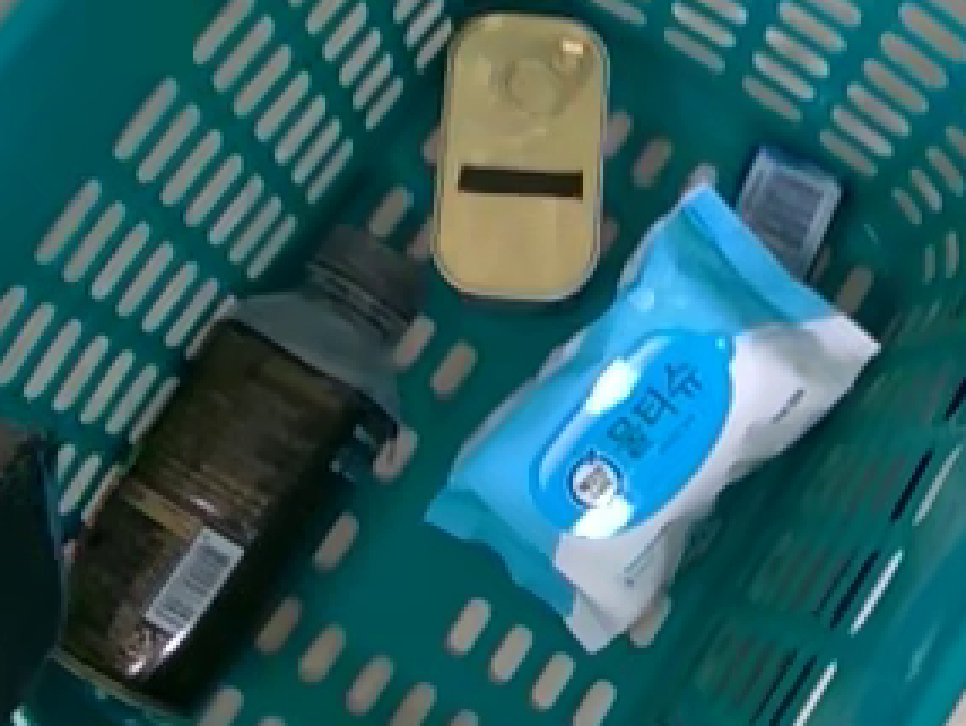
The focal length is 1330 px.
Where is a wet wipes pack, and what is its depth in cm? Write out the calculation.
Position in the image: (713, 361)
Endpoints: (513, 573), (785, 271)
Apparent span = √((785 − 513)² + (573 − 271)²) = 406 px
Real span ≈ 14.0 cm
Distance from the camera = focal length × real span / apparent span = 1330 × 14.0 / 406 = 45.9 cm
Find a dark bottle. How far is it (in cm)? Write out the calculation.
Position in the image: (283, 395)
Endpoints: (111, 687), (386, 248)
Apparent span = √((386 − 111)² + (687 − 248)²) = 518 px
Real span ≈ 16.2 cm
Distance from the camera = focal length × real span / apparent span = 1330 × 16.2 / 518 = 41.6 cm
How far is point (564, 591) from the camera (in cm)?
45.7
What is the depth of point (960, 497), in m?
0.327
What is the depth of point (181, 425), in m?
0.415
